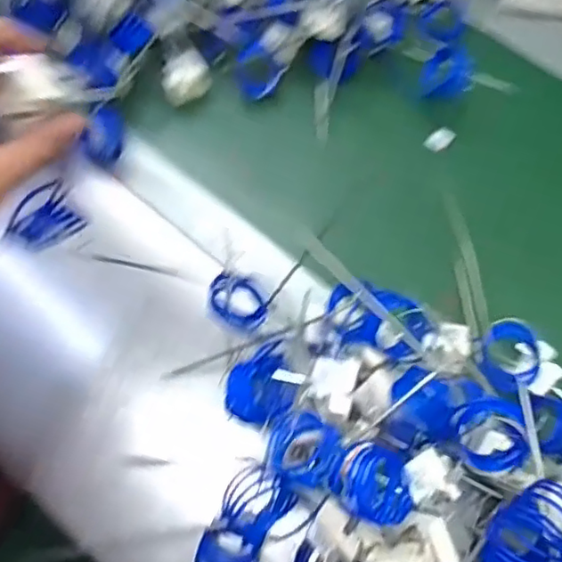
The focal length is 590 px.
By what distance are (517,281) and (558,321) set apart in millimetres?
56

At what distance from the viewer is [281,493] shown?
395 mm

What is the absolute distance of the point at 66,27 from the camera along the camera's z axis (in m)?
0.549

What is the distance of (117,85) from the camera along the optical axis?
561 millimetres

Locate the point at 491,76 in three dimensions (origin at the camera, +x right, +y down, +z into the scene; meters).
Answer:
(0.212, -0.207, 0.583)

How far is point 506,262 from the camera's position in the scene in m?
0.600

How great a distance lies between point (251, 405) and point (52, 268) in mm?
279

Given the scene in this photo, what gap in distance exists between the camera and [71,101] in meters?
0.321

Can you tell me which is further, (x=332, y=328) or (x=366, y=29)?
(x=366, y=29)

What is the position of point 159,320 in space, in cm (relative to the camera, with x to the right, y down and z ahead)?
(-14.0, 4.5, 70.0)

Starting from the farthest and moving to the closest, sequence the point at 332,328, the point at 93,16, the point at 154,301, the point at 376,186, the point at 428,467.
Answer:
the point at 154,301 > the point at 376,186 > the point at 93,16 > the point at 332,328 > the point at 428,467

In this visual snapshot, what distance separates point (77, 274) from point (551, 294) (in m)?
0.479

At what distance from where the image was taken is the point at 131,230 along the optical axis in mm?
651

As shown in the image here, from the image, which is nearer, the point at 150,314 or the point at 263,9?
the point at 263,9

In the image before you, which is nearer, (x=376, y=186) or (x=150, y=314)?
(x=376, y=186)

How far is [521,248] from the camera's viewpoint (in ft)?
1.952

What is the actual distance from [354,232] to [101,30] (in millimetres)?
308

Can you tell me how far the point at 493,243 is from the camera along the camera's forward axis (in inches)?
23.77

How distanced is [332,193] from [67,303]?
0.956ft

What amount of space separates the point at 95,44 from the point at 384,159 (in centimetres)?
29.5

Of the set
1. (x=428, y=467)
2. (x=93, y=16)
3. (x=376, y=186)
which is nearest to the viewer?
(x=428, y=467)

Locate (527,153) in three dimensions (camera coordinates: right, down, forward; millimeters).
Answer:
(251, -129, 587)

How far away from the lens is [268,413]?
0.422 meters
